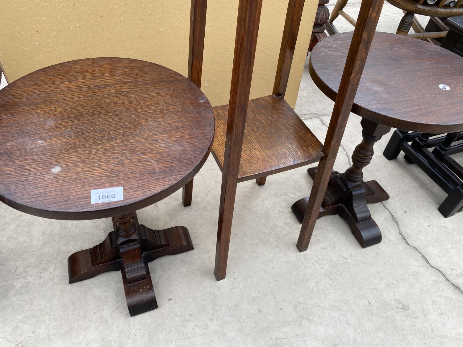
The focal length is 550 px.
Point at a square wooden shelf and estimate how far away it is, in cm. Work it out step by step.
Position in the image: (268, 138)
Opposite edges: (215, 133), (322, 145)
Size in the image = sqrt((322 - 215)**2 + (145 - 133)**2) = 108 px
True size ~ 26.1 cm
Depth = focal length * true size / size in the image = 550 * 26.1 / 108 = 132.9 cm
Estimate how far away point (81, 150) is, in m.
1.130
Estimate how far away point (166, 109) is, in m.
1.229
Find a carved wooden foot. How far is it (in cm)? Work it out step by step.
Position in the image: (130, 258)
Opposite edges: (69, 277), (190, 239)
Size in the image = sqrt((190 - 69)**2 + (277 - 239)**2) = 127 px
True size ~ 33.3 cm
Depth = focal length * true size / size in the image = 550 * 33.3 / 127 = 144.2 cm
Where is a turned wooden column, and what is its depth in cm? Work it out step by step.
Position in the image: (364, 149)
Opposite edges: (350, 181), (376, 123)
Size in the image = sqrt((376 - 350)**2 + (181 - 123)**2) = 64 px
True size ~ 18.0 cm
Depth = focal length * true size / size in the image = 550 * 18.0 / 64 = 154.7 cm
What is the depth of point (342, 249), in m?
1.601
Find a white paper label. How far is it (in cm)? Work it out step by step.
Position in the image: (106, 195)
Opposite edges: (90, 197), (123, 192)
Size in the image = sqrt((123 - 90)**2 + (197 - 192)**2) = 33 px
True size ~ 6.4 cm
Depth = focal length * true size / size in the image = 550 * 6.4 / 33 = 106.7 cm
